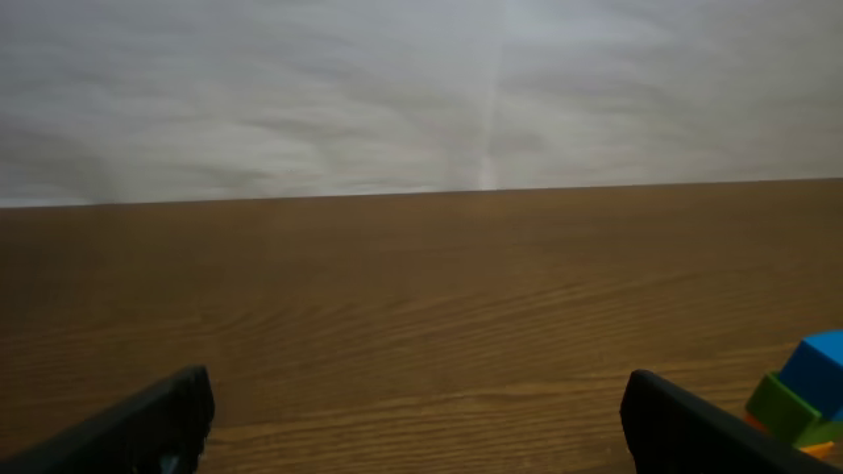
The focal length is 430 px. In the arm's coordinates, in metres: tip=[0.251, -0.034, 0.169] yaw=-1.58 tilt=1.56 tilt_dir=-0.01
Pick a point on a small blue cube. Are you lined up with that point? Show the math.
Small blue cube: pixel (812, 373)
Where the gripper would land if lowered vertically: below the picture
Gap right in the picture: about 0.192 m
Gap up in the picture: about 0.097 m
Picture right, in the arm's axes = (cos(yaw), sin(yaw)) = (cos(-1.58), sin(-1.58)) = (-0.009, -1.000)
Picture up, in the arm's axes = (-sin(yaw), cos(yaw)) = (1.000, -0.009)
Move = gap right * picture right + gap up * picture up = 0.192 * (-0.009, -1.000) + 0.097 * (1.000, -0.009) = (0.095, -0.193) m
New position = tip + move = (0.251, -0.034) + (0.095, -0.193) = (0.346, -0.227) m
Distance to move = sqrt(0.095^2 + (-0.193)^2) = 0.215 m
Lined up (within 0.02 m)? 0.215 >= 0.02, so no
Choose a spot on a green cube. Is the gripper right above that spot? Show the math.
Green cube: pixel (792, 419)
Where the gripper would land if lowered vertically: below the picture
Gap right in the picture: about 0.190 m
Gap up in the picture: about 0.091 m
Picture right, in the arm's axes = (cos(yaw), sin(yaw)) = (cos(-1.58), sin(-1.58)) = (-0.009, -1.000)
Picture up, in the arm's axes = (-sin(yaw), cos(yaw)) = (1.000, -0.009)
Move = gap right * picture right + gap up * picture up = 0.190 * (-0.009, -1.000) + 0.091 * (1.000, -0.009) = (0.089, -0.191) m
New position = tip + move = (0.251, -0.034) + (0.089, -0.191) = (0.340, -0.225) m
Distance to move = sqrt(0.089^2 + (-0.191)^2) = 0.211 m
Lined up (within 0.02 m)? 0.211 >= 0.02, so no
